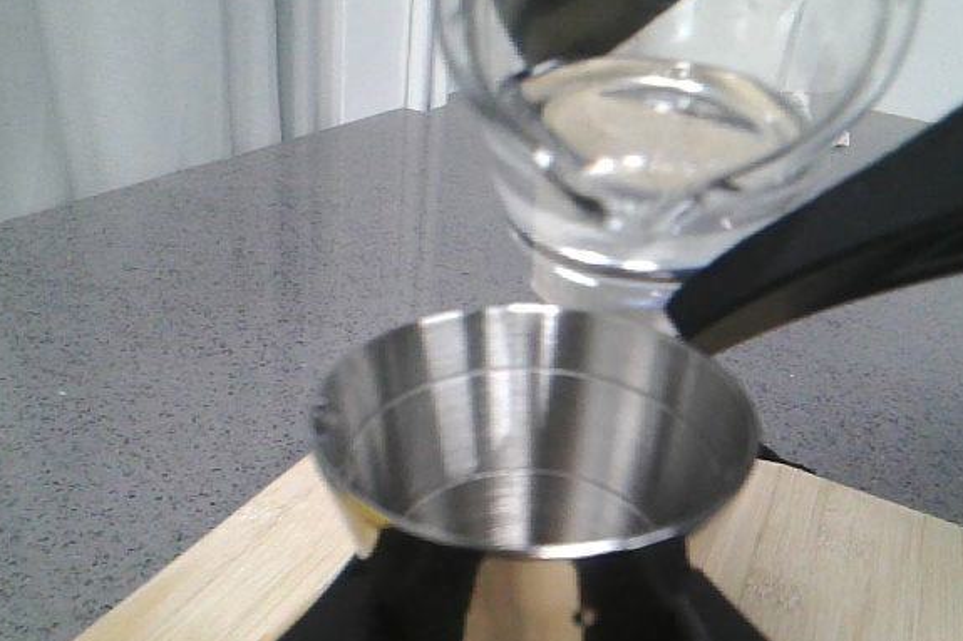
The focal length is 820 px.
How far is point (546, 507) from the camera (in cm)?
11.3
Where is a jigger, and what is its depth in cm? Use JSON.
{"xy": [516, 452], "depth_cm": 11.1}
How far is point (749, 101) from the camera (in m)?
0.128
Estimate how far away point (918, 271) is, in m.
0.111
